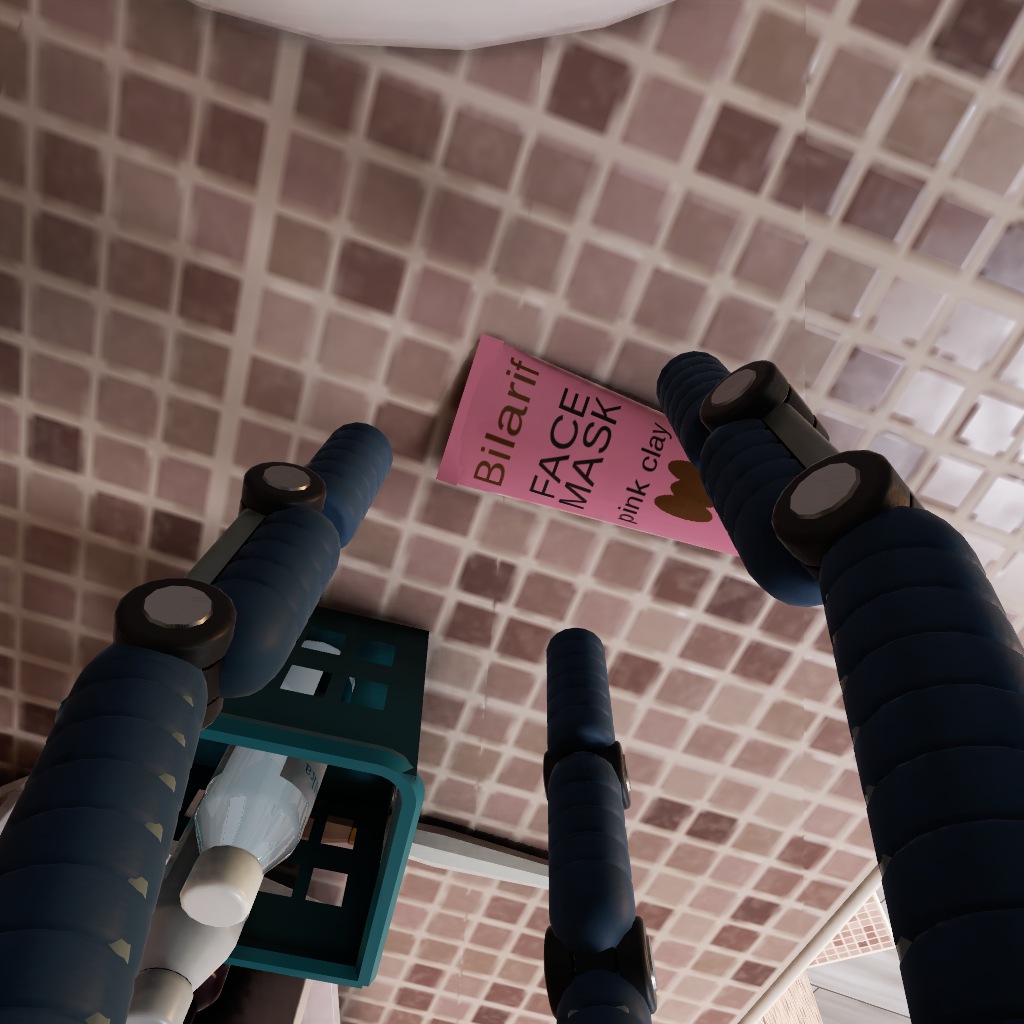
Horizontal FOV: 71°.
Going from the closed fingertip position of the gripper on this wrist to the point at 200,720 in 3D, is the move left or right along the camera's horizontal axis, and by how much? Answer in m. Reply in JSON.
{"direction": "left", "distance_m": 0.046}

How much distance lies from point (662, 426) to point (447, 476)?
0.07 metres

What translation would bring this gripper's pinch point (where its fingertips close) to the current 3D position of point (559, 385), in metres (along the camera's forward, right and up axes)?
(0.053, 0.008, 0.042)

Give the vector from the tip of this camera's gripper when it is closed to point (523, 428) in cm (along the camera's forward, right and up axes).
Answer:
(5.6, -0.3, 2.9)

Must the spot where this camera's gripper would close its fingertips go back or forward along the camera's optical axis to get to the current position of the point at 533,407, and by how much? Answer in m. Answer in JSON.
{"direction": "forward", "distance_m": 0.054}

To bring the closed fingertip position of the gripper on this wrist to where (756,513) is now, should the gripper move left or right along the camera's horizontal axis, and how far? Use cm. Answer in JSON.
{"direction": "right", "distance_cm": 2.5}

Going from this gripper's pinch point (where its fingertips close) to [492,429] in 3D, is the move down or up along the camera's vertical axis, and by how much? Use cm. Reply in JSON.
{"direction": "up", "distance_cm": 2.9}

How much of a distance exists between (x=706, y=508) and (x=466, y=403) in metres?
0.08

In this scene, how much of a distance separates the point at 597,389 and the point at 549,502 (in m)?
0.04

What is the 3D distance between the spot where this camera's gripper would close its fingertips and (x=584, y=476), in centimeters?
5.8

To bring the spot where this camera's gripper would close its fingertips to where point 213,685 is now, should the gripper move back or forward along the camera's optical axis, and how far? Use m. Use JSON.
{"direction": "back", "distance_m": 0.069}

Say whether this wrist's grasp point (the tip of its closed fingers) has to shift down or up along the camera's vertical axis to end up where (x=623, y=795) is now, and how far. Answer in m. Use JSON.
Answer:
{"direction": "down", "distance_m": 0.059}

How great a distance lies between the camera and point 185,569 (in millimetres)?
266

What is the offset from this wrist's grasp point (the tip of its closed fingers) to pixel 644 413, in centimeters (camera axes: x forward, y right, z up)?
(5.2, 3.4, 3.3)

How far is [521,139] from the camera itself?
7.77 inches

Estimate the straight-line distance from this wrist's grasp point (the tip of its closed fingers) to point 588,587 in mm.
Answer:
101

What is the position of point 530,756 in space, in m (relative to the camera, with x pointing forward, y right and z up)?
(0.301, 0.008, -0.103)

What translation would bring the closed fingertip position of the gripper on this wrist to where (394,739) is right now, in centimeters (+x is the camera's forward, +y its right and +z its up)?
(4.9, -4.2, -6.5)

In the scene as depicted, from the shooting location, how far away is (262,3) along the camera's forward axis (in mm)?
176

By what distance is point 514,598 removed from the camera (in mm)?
266
